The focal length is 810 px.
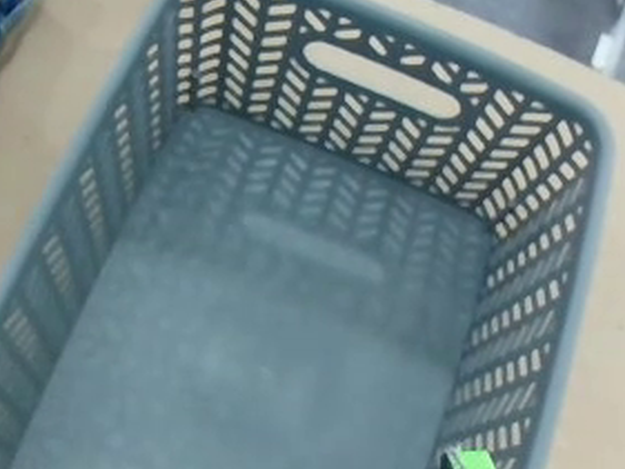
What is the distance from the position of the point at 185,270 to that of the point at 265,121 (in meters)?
0.10

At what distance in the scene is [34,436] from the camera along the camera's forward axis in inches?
15.00

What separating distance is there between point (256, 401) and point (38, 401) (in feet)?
0.37

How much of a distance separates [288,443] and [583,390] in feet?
0.59

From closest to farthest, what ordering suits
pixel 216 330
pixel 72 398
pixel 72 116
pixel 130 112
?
pixel 130 112 < pixel 72 398 < pixel 216 330 < pixel 72 116

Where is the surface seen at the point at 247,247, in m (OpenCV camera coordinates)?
(-0.035, 0.007, 0.440)

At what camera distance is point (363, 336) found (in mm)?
434

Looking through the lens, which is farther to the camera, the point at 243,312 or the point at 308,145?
the point at 308,145

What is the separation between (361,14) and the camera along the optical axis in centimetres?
37.1

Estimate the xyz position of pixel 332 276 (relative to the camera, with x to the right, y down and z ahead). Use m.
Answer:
(0.011, 0.023, 0.444)

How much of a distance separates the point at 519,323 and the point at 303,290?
0.12m

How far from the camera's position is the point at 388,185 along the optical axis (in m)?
0.47

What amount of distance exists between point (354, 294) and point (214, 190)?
0.10 meters

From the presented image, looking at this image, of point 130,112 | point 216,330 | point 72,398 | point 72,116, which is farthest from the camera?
point 72,116

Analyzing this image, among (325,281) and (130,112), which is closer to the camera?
(130,112)

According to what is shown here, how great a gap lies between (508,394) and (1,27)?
0.34 m

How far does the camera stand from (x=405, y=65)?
15.39 inches

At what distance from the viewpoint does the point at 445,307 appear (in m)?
0.45

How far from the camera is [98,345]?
15.94 inches

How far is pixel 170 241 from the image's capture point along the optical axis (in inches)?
17.06

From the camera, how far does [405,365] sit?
433 millimetres

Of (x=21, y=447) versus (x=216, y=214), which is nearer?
(x=21, y=447)

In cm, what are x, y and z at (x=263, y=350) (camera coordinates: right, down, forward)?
(-2.5, 6.0, 42.1)
